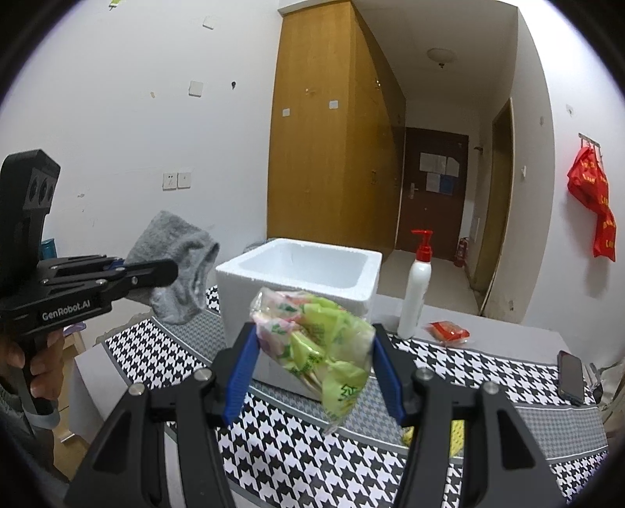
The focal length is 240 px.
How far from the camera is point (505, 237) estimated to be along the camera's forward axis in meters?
1.502

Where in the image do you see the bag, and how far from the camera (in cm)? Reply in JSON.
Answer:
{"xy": [316, 344], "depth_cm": 10.2}

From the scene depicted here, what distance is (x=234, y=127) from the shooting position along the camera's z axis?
1229mm

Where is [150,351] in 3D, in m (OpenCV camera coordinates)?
(-0.277, 0.146, 0.320)

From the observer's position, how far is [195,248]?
0.556 ft

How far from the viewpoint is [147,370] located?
0.279 m

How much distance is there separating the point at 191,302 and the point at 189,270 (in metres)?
0.026

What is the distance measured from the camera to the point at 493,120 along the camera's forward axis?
1731 millimetres

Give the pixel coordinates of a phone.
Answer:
(570,377)

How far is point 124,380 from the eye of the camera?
0.244 m

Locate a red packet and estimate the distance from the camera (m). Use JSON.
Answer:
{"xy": [449, 332], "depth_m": 0.382}

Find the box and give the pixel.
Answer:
(301, 281)

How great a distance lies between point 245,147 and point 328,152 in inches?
21.02

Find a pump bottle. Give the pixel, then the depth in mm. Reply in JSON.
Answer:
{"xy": [416, 289], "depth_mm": 372}

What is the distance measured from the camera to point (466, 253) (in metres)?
3.037

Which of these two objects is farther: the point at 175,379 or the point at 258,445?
the point at 175,379

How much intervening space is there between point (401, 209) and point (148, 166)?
3516 mm

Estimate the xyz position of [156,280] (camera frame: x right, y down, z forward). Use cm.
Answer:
(-11.1, 1.1, 14.5)

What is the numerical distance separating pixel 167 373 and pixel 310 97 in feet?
5.401

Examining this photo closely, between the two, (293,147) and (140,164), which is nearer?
(140,164)

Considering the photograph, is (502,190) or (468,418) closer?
(468,418)

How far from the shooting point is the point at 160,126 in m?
0.825
